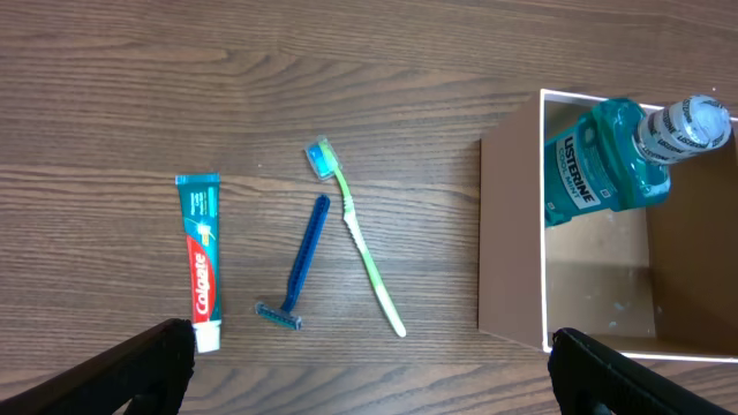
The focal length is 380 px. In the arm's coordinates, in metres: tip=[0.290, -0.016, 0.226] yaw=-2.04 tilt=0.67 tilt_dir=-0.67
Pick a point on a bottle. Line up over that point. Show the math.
Bottle: at (608, 159)
Going straight down, the gripper lands at: (326, 301)
Offset right in the picture ≈ 0.177 m
Offset up in the picture ≈ 0.096 m
Picture right, in the arm's axes = (cos(yaw), sin(yaw)) = (cos(-2.04), sin(-2.04)) = (-0.452, -0.892)
Picture up, in the arm's axes = (-sin(yaw), cos(yaw)) = (0.892, -0.452)
Move = offset right × picture right + offset up × picture up = 0.177 × (-0.452, -0.892) + 0.096 × (0.892, -0.452) = (0.006, -0.201) m
Goal = tip + move = (0.290, -0.016) + (0.006, -0.201) = (0.296, -0.217) m
Length of the move = √(0.006² + (-0.201)²) = 0.201 m
Lined up before the move (within 0.02 m)? 0.201 ≥ 0.02, so no
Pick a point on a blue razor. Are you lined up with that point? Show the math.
Blue razor: at (280, 316)
Going straight down, the gripper lands at: (326, 301)
Offset right in the picture ≈ -0.038 m
Offset up in the picture ≈ -0.011 m
Picture right, in the arm's axes = (cos(yaw), sin(yaw)) = (cos(-2.04), sin(-2.04)) = (-0.452, -0.892)
Picture up, in the arm's axes = (-sin(yaw), cos(yaw)) = (0.892, -0.452)
Move = offset right × picture right + offset up × picture up = -0.038 × (-0.452, -0.892) + (-0.011) × (0.892, -0.452) = (0.007, 0.039) m
Goal = tip + move = (0.290, -0.016) + (0.007, 0.039) = (0.297, 0.023) m
Length of the move = √(0.007² + 0.039²) = 0.040 m
Lined up (within 0.02 m)? 0.040 ≥ 0.02, so no
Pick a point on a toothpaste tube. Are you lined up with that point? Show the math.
Toothpaste tube: at (198, 186)
Going straight down, the gripper lands at: (326, 301)
Offset right in the picture ≈ -0.111 m
Offset up in the picture ≈ 0.095 m
Picture right, in the arm's axes = (cos(yaw), sin(yaw)) = (cos(-2.04), sin(-2.04)) = (-0.452, -0.892)
Picture up, in the arm's axes = (-sin(yaw), cos(yaw)) = (0.892, -0.452)
Move = offset right × picture right + offset up × picture up = -0.111 × (-0.452, -0.892) + 0.095 × (0.892, -0.452) = (0.135, 0.056) m
Goal = tip + move = (0.290, -0.016) + (0.135, 0.056) = (0.425, 0.040) m
Length of the move = √(0.135² + 0.056²) = 0.146 m
Lined up (within 0.02 m)? 0.146 ≥ 0.02, so no
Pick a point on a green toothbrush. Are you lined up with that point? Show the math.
Green toothbrush: at (321, 155)
Going straight down, the gripper lands at: (326, 301)
Offset right in the picture ≈ -0.010 m
Offset up in the picture ≈ 0.127 m
Picture right, in the arm's axes = (cos(yaw), sin(yaw)) = (cos(-2.04), sin(-2.04)) = (-0.452, -0.892)
Picture up, in the arm's axes = (-sin(yaw), cos(yaw)) = (0.892, -0.452)
Move = offset right × picture right + offset up × picture up = -0.010 × (-0.452, -0.892) + 0.127 × (0.892, -0.452) = (0.118, -0.048) m
Goal = tip + move = (0.290, -0.016) + (0.118, -0.048) = (0.408, -0.064) m
Length of the move = √(0.118² + (-0.048)²) = 0.127 m
Lined up (within 0.02 m)? 0.127 ≥ 0.02, so no
